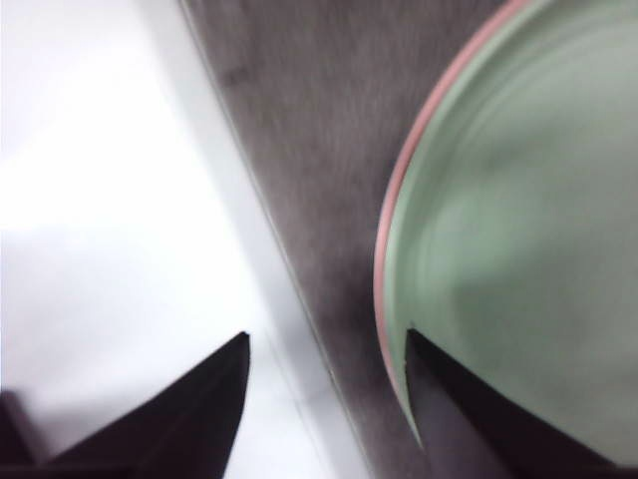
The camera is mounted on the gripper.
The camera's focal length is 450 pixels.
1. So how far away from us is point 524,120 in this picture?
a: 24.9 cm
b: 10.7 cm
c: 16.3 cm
c: 16.3 cm
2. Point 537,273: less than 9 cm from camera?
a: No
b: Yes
a: No
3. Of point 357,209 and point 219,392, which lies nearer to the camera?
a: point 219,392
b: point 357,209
a: point 219,392
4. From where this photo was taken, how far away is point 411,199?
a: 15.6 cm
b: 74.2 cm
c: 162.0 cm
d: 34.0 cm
a: 15.6 cm
